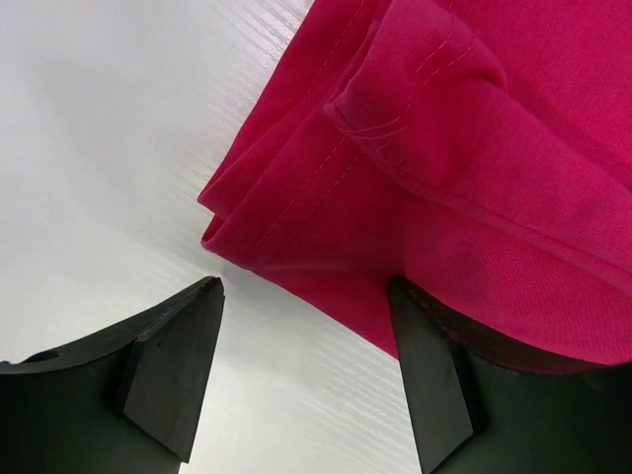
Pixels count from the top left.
Looking at the point at [31, 285] and the point at [527, 208], the one further back is the point at [31, 285].
Measured from the camera, the point at [522, 410] is 5.3 cm away.
Seen from the camera, the point at [395, 353] lies at a depth of 15.5 cm.
For the point at [119, 262] versus the point at [483, 124], closer to the camera is the point at [483, 124].
Measured point to point, the point at [119, 262] and the point at [527, 208] are 15.5 cm apart.
The actual distance between the point at [522, 410] and the point at [395, 353] is close to 10.5 cm.
The picture puts the point at [563, 46] at a depth of 10.9 cm.
